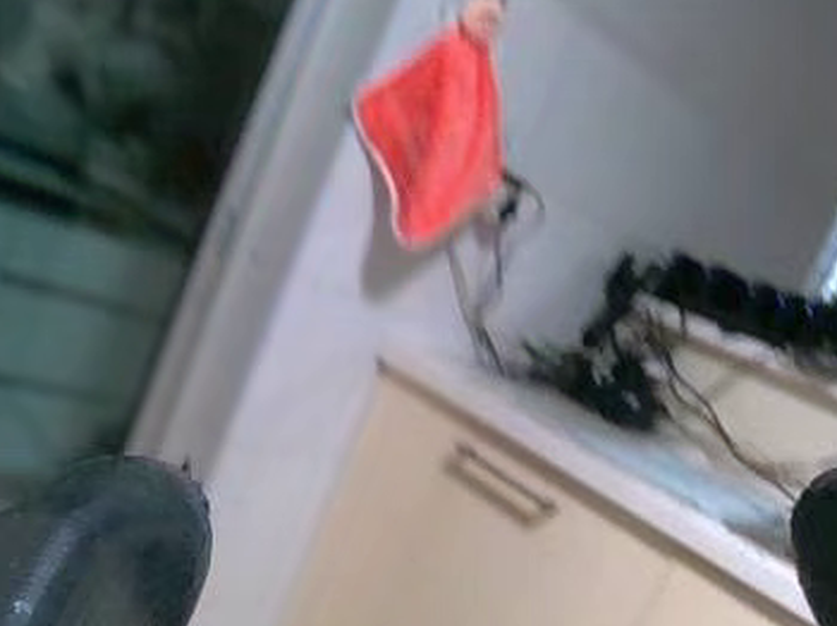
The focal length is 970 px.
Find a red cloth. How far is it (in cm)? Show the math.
Pixel: (429, 123)
Edges: (414, 58), (469, 216)
Size in pixels = sqrt((469 - 414)^2 + (216 - 58)^2) = 167 px
Actual size ≈ 20.8 cm
Distance = focal length * actual size / size in pixels = 970 * 20.8 / 167 = 120.8 cm
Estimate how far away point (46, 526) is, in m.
0.07
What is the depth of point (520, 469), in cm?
121.4
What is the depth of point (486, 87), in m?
1.21
